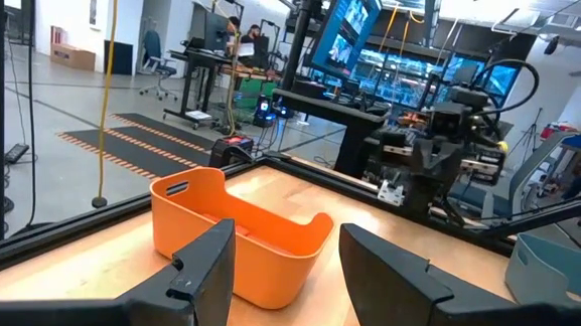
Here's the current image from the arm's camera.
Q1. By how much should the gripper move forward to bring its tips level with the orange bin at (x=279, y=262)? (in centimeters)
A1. Roughly 16.8 centimetres.

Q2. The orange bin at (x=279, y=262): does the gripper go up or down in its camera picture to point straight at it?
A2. Shift down, then it points at the orange bin at (x=279, y=262).

